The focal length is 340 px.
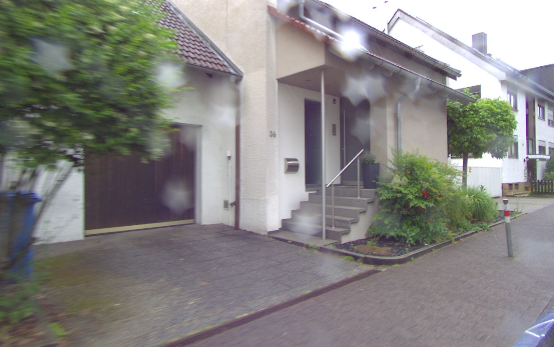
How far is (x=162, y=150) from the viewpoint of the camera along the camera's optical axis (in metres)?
7.59

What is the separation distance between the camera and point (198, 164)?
26.8 ft

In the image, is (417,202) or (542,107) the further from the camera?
(542,107)

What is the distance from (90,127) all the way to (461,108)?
1103cm

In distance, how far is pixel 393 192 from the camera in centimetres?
677

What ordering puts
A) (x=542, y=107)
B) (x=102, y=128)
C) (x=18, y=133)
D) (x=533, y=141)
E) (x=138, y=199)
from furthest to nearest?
(x=542, y=107), (x=533, y=141), (x=138, y=199), (x=102, y=128), (x=18, y=133)

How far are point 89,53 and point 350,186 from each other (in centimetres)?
652

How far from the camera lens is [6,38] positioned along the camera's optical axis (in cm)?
216

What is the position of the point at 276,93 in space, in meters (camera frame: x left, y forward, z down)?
(0.02, 7.37, -1.68)

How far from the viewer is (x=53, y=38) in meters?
2.34

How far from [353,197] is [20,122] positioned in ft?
20.2

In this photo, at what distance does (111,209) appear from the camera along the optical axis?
6813 mm

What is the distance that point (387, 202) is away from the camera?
692 cm

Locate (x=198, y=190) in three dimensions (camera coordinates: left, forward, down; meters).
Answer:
(1.90, 8.17, 0.39)

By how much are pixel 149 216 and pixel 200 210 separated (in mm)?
1226

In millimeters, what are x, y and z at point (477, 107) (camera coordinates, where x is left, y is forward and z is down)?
(-6162, 10624, -1943)

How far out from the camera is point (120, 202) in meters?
6.95

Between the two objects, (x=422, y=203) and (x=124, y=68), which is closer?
(x=124, y=68)

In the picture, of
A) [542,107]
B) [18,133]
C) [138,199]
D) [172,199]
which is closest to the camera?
[18,133]

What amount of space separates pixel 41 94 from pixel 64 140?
34cm

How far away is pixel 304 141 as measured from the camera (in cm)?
991

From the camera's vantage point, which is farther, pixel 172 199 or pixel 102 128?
pixel 172 199

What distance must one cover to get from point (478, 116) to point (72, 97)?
36.6ft
